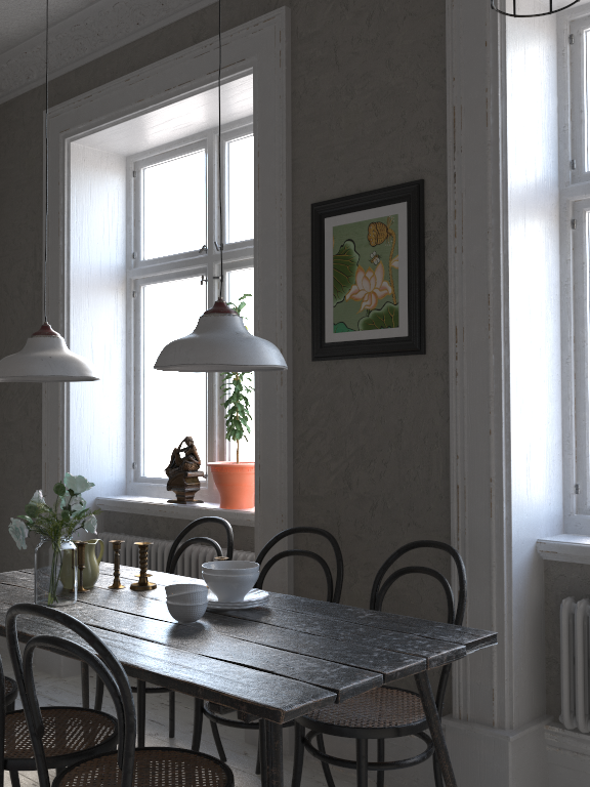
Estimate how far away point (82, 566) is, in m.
3.07
